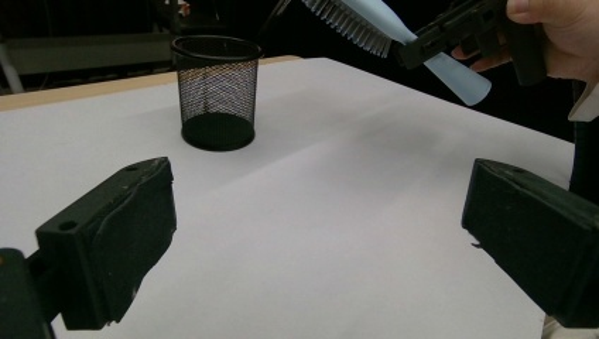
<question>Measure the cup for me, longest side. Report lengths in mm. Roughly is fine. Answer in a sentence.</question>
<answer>Based on the photo, the length of the cup is estimated at 127 mm.</answer>
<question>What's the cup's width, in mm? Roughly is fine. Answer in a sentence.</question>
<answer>The width of the cup is 74 mm.</answer>
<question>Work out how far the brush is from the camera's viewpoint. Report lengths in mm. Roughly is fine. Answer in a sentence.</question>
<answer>Seen from the camera, the brush lies at a depth of 292 mm.</answer>
